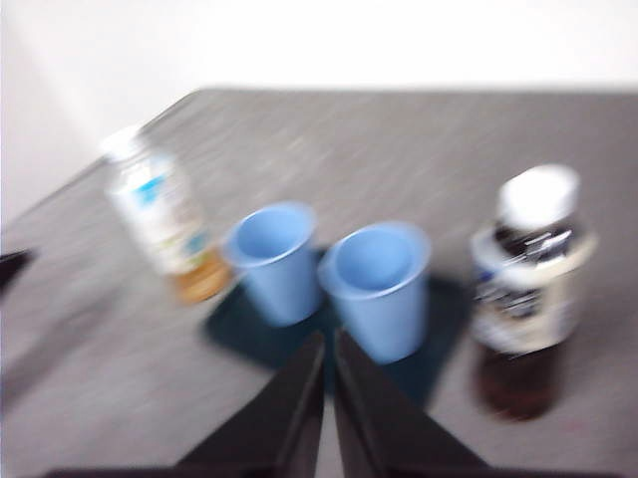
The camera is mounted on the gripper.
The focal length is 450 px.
What distance is the tea bottle near [525, 289] from the camera at? Report lengths in mm. Tell me briefly.

The distance from the camera to the tea bottle near [525, 289] is 260 mm.

Length of the straight line joining the tea bottle near [525, 289] and point [446, 28]? Report lengths in mm. Tell me briefly.

The tea bottle near [525, 289] and point [446, 28] are 587 mm apart.

If you measured straight from point [187, 178] to point [229, 26] with a ruler, what would you get? Report lengths in mm. Tell me briefly.

The distance of point [187, 178] from point [229, 26] is about 355 mm.

In terms of depth, which comes first from the camera: point [229, 26] or point [446, 28]? Tell me briefly.

Measured from the camera, the closer of point [229, 26] and point [446, 28] is point [446, 28].

Give me the depth of point [293, 380]. Report lengths in mm. Tell me briefly.

Point [293, 380] sits 92 mm from the camera.

If you measured straight from point [422, 99] to point [119, 383] with a ruler, what would you get? Report lengths in mm. Tell me briefly.

The segment joining point [422, 99] and point [119, 383] has a length of 623 mm.

Would you say point [316, 220] lies more than 400 mm from where the camera is? Return a boolean.

true

